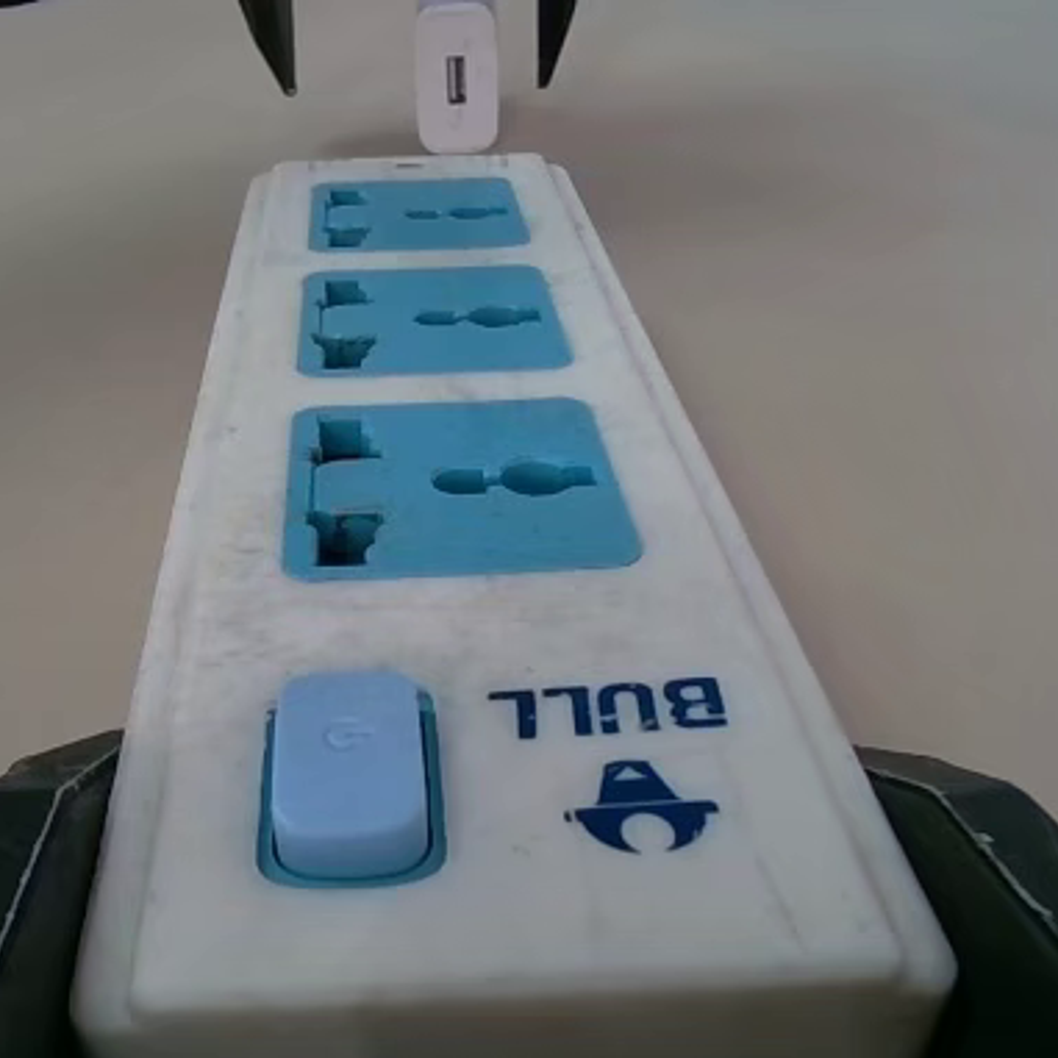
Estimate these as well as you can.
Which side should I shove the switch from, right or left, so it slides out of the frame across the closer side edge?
right

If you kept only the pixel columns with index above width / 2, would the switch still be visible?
no

